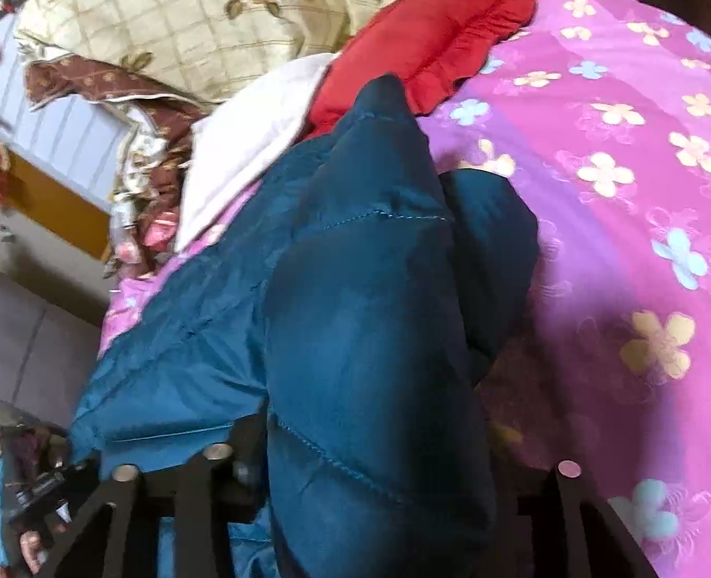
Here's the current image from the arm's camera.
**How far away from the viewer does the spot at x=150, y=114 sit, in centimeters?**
62.9

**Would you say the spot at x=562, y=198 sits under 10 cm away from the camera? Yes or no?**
no

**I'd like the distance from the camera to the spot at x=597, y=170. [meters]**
0.152

